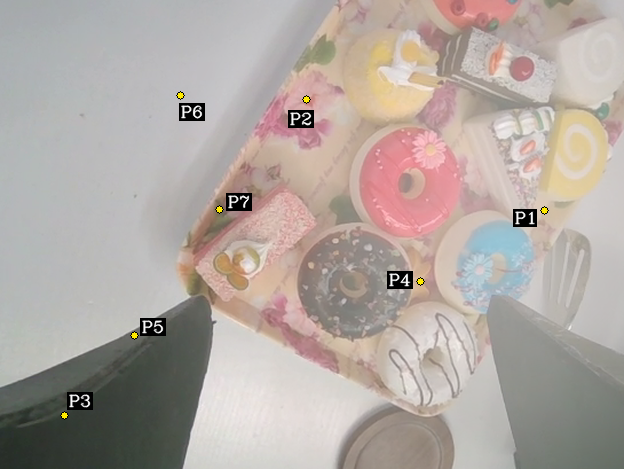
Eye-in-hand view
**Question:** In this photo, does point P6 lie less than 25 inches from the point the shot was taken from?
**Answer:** Yep

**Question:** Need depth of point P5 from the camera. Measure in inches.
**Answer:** 4.4

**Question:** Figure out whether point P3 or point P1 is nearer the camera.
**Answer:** point P3

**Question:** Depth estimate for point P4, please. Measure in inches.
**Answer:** 12.5

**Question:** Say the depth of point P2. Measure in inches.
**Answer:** 11.5

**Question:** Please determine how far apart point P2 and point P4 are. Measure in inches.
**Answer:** 5.3

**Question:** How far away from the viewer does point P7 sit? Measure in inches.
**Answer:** 11.3

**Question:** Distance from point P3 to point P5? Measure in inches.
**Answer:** 1.5

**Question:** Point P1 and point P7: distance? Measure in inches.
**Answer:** 9.0

